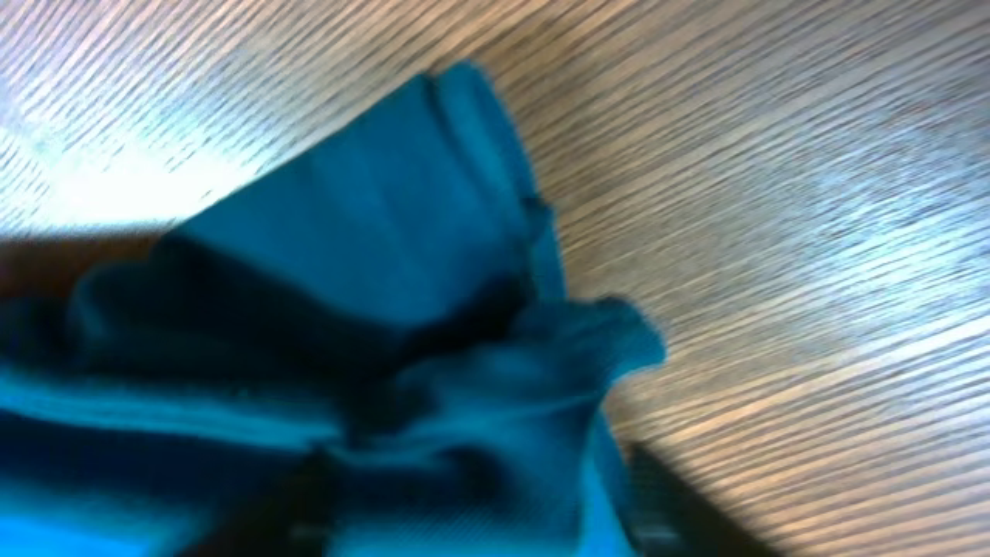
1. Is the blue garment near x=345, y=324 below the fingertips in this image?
No.
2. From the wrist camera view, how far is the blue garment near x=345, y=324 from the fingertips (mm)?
76 millimeters.
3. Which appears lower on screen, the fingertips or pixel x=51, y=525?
Pixel x=51, y=525.
